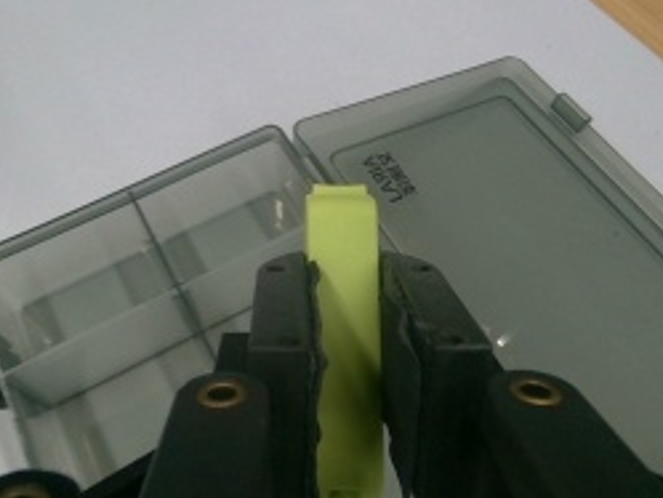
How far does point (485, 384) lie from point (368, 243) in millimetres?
27

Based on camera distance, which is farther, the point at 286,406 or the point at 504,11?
the point at 504,11

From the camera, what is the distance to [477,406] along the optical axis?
0.07 metres

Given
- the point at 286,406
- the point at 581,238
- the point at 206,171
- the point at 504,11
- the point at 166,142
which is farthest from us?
the point at 504,11

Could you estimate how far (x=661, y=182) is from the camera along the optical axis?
282 millimetres

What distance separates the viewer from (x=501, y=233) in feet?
0.84

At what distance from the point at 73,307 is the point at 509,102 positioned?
0.22 m

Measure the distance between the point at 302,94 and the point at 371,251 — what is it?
0.738ft

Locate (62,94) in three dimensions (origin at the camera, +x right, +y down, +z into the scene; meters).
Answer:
(-0.139, -0.080, 0.291)

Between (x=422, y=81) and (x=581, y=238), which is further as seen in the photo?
(x=422, y=81)

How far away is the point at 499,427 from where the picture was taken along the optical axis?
0.07 m

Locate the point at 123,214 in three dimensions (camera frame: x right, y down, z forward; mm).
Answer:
(-81, -13, 221)

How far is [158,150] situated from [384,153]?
10.8 centimetres

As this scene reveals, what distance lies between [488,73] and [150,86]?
17.1 centimetres

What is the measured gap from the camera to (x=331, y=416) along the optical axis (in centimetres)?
8.6

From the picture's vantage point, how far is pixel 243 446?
57 millimetres

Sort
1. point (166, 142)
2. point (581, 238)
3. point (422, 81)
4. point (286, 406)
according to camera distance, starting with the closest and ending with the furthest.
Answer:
point (286, 406)
point (581, 238)
point (166, 142)
point (422, 81)

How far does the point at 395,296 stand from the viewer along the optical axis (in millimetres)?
85

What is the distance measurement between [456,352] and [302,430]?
2.1cm

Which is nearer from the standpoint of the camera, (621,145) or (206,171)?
(206,171)

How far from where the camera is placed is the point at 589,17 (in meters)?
0.34

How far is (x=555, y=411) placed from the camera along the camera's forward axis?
6.7 cm

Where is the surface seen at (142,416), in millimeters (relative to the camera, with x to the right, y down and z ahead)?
(-72, 64, 215)
